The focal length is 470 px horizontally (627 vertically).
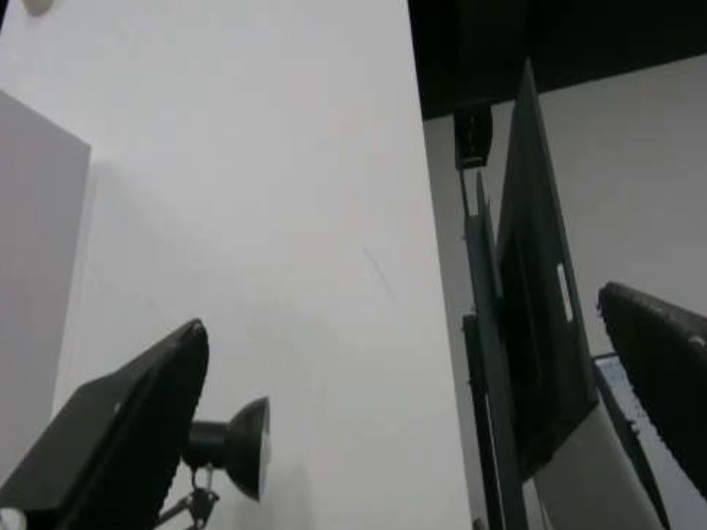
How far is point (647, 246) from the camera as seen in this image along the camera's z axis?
287.2cm

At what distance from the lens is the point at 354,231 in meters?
1.001

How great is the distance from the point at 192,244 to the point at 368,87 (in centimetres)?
47.9

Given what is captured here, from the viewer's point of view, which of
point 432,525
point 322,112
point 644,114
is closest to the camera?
point 432,525

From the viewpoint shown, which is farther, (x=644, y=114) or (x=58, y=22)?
(x=644, y=114)

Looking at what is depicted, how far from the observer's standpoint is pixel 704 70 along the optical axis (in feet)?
10.215

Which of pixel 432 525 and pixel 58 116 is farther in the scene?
pixel 58 116

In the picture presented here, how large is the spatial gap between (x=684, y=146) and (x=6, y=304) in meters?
3.558

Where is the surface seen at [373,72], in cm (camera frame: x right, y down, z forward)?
(4.9, -33.4, 109.2)

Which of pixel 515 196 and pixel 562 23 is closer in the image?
pixel 515 196

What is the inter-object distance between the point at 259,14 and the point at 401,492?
925mm

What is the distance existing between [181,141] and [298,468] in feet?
2.125

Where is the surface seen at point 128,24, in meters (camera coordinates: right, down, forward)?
(-0.607, -0.489, 1.287)

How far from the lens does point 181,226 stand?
3.560 ft

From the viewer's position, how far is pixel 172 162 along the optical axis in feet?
3.722

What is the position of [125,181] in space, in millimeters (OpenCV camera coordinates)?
(-547, -151, 1146)

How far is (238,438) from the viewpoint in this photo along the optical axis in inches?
28.40

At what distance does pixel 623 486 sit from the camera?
158.5 cm

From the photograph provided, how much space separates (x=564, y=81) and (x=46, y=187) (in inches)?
123.86

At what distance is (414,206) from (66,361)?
80.5 cm

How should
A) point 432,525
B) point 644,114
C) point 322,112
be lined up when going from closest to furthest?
point 432,525 < point 322,112 < point 644,114

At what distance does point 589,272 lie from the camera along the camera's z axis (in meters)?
2.897

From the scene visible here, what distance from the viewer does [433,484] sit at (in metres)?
0.835
